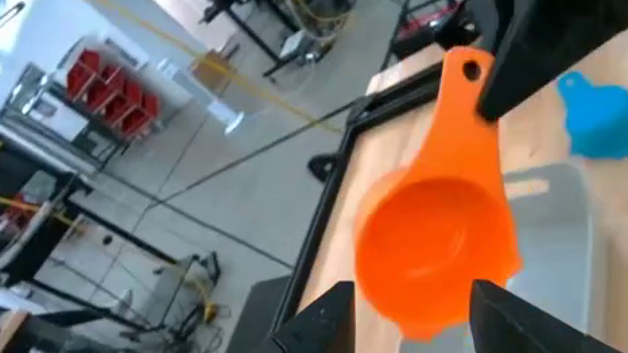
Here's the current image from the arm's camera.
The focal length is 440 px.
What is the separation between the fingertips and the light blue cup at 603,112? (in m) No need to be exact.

0.38 metres from the fingertips.

